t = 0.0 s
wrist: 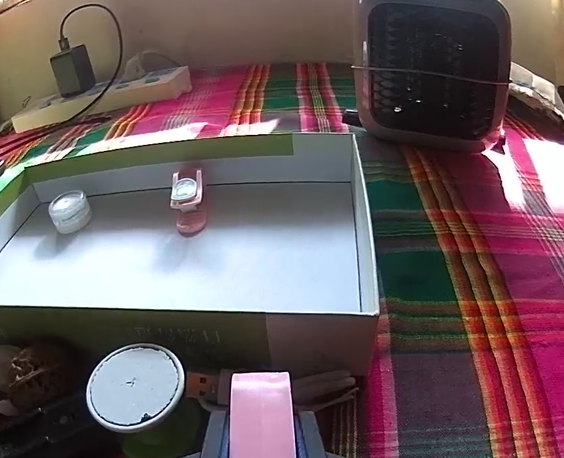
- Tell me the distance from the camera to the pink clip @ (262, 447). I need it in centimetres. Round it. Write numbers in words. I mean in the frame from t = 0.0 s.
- nine centimetres
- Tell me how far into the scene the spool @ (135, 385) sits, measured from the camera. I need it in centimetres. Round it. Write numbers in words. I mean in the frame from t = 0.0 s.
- twelve centimetres
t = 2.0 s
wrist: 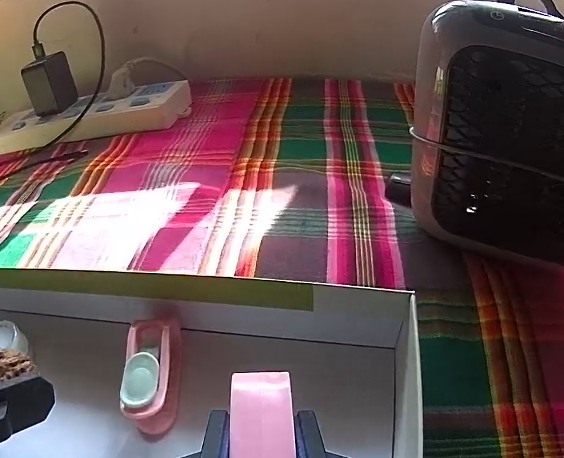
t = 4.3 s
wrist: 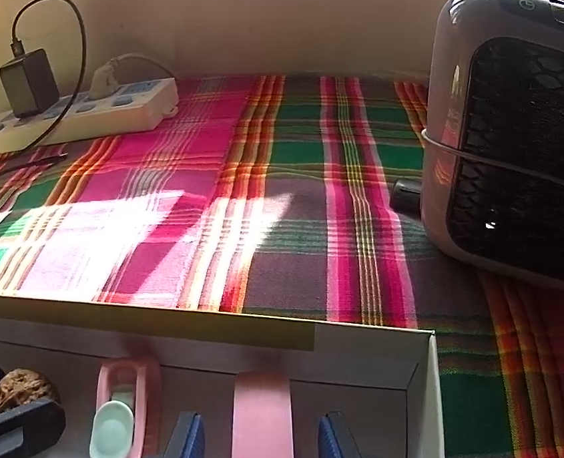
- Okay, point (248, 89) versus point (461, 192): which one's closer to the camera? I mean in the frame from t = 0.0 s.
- point (461, 192)
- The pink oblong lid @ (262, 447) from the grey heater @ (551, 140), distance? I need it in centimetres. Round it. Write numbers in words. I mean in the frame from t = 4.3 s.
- fifteen centimetres
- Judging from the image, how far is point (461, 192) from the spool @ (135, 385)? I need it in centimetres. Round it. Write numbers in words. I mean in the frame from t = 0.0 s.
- twenty-three centimetres
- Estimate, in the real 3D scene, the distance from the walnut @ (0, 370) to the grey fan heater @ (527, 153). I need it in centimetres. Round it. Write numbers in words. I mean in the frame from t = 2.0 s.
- twenty-three centimetres
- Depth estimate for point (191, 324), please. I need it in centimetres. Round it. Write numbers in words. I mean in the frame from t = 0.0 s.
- fourteen centimetres
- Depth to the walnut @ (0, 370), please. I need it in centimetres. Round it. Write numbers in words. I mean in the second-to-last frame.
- eleven centimetres
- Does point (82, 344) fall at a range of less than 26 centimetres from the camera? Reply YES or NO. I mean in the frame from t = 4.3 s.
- YES
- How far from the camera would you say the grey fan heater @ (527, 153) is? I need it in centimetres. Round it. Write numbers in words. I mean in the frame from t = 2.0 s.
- sixteen centimetres
